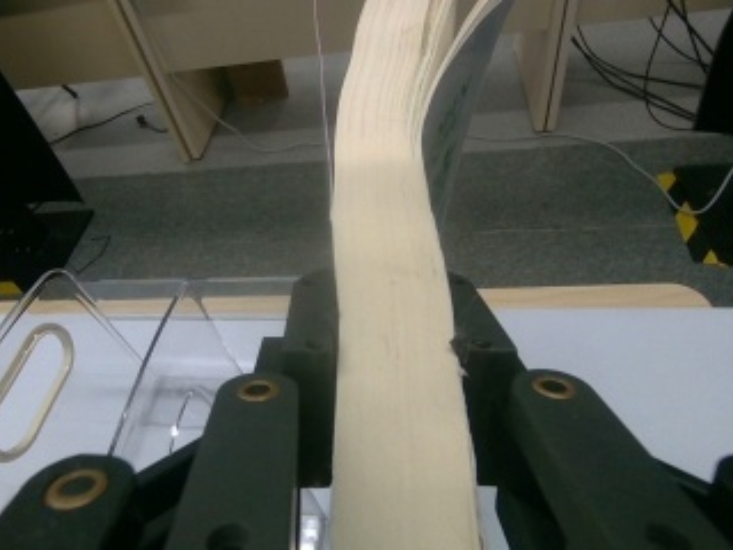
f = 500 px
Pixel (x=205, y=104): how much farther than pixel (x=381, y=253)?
160.8 centimetres.

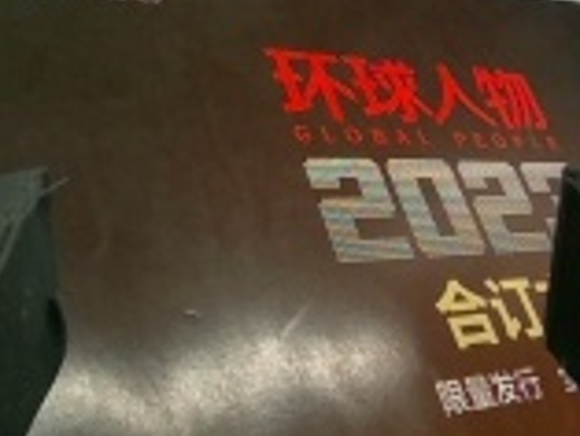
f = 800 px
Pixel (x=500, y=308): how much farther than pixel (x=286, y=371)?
3.1 centimetres.

